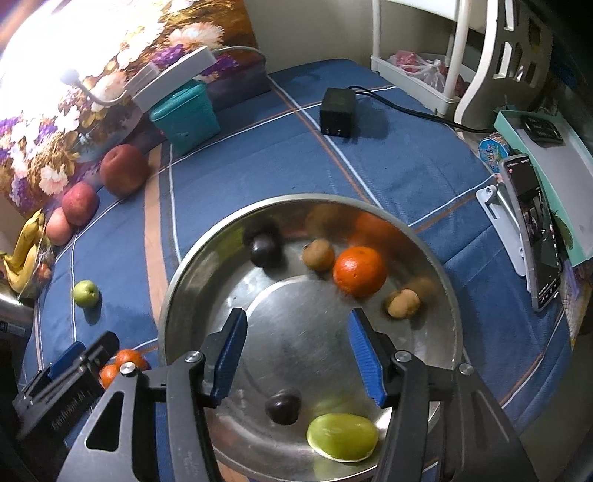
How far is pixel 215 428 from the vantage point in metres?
0.131

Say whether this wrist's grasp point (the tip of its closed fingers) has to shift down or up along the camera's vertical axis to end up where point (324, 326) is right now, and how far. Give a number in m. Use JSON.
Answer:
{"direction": "down", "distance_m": 0.019}

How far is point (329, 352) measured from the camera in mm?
164

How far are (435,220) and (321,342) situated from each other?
0.156m

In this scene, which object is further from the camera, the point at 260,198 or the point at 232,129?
the point at 232,129

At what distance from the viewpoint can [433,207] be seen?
0.637 ft

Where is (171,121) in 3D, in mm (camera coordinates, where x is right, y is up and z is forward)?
(-155, 166, 217)

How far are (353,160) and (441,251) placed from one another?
13.0 centimetres

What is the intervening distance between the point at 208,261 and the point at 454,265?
21.8 cm

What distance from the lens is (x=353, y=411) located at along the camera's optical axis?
14.3 centimetres

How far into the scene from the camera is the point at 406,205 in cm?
19.9

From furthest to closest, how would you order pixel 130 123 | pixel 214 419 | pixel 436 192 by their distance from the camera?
pixel 130 123
pixel 436 192
pixel 214 419

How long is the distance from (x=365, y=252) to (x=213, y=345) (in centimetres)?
11.6

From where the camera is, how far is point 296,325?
0.174 m

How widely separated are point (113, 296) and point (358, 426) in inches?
11.04

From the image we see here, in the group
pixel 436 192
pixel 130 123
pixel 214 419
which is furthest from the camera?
pixel 130 123

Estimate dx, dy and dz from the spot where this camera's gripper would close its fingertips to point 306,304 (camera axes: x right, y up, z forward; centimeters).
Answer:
(0.8, -0.3, 5.0)

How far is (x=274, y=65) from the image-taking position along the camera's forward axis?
1.066 feet

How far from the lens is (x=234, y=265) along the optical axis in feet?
0.630

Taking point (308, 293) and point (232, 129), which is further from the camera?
point (232, 129)

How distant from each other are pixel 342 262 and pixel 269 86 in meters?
0.323

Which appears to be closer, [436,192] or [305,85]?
[436,192]

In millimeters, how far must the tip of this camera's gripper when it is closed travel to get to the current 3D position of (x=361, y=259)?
60

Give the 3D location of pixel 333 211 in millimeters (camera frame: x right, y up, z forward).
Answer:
(30, 35, 177)

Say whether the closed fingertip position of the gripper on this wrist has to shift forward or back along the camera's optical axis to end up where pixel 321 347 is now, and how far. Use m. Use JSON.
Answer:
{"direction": "forward", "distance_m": 0.036}

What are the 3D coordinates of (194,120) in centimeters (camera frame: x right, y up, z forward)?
(-13.0, 17.4, 23.6)

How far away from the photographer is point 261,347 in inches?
6.75
